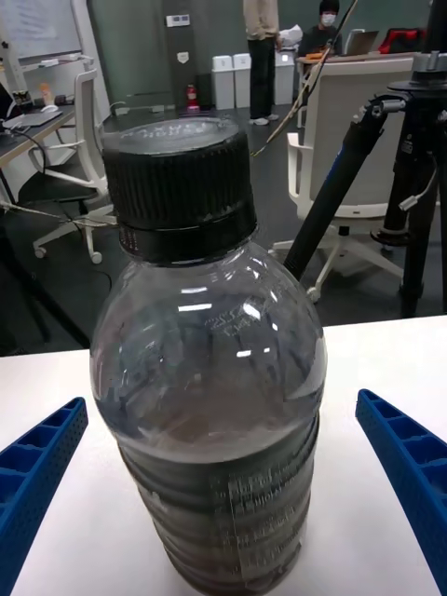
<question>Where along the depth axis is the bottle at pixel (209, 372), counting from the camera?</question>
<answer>roughly 7.9cm</answer>
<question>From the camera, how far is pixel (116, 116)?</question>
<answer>roughly 566.5cm</answer>
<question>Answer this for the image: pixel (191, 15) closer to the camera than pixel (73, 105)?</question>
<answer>nope</answer>
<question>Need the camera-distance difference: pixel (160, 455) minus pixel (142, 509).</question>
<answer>roughly -10.4cm</answer>
